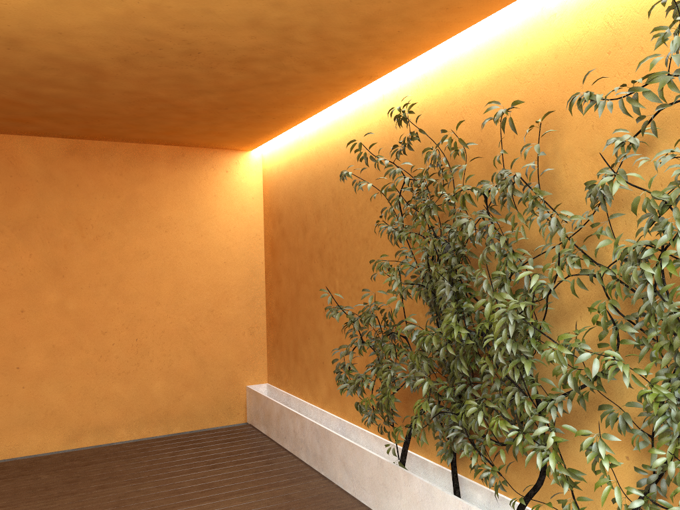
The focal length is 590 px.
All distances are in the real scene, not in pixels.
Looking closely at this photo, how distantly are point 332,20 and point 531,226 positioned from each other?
1510 mm

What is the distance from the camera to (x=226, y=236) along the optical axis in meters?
6.43

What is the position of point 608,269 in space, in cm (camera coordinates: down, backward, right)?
(6, -244, 111)

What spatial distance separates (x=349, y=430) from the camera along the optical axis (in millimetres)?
4828

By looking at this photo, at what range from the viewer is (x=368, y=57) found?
146 inches

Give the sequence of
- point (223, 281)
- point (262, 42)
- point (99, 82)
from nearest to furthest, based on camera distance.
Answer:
point (262, 42) < point (99, 82) < point (223, 281)

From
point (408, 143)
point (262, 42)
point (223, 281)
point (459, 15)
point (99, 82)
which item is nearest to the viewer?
point (459, 15)

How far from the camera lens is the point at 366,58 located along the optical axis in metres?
3.72

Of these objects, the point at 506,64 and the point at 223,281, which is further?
the point at 223,281

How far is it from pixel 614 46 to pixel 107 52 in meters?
2.76

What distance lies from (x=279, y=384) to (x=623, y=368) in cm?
448

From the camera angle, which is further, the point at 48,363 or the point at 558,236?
the point at 48,363

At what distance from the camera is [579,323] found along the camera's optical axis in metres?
2.79

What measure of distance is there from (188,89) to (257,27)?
4.08ft

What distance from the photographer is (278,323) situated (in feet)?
20.6

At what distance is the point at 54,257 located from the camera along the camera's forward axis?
5.64 m

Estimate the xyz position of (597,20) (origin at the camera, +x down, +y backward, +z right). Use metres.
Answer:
(-1.07, -2.67, 1.17)

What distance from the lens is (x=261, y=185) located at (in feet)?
21.7

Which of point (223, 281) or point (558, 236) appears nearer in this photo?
point (558, 236)

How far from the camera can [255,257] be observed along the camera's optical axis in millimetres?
6570

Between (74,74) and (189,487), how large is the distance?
312 cm

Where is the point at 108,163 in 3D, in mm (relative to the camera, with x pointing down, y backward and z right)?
(-920, -5890, -2315)

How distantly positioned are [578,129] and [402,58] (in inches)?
54.2
